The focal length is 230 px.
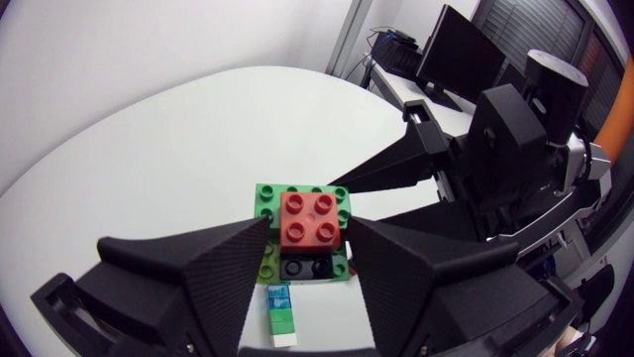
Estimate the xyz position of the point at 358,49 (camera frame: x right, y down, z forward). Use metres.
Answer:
(0.335, -0.728, 1.305)

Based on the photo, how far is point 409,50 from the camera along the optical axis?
42.74 inches

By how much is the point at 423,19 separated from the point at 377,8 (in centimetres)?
55.5

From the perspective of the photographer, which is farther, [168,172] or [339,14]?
[339,14]

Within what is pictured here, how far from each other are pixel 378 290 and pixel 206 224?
35.5cm

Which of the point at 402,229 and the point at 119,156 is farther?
the point at 119,156

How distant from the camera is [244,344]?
237 mm

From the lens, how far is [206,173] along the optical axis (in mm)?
425

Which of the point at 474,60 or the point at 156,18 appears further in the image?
the point at 474,60

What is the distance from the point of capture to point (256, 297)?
0.965 feet

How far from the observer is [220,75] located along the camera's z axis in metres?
0.69

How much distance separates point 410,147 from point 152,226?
0.40 metres

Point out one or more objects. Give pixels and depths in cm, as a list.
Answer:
- black brick [317,267]: 11.7 cm
- red brick [315,218]: 11.7 cm

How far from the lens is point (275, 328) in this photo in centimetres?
24.4

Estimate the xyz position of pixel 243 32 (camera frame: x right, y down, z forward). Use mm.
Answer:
(-224, -457, 681)

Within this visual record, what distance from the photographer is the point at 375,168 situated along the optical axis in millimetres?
146

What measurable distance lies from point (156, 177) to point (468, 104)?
6.581 feet

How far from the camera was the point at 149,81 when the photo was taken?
0.52 m
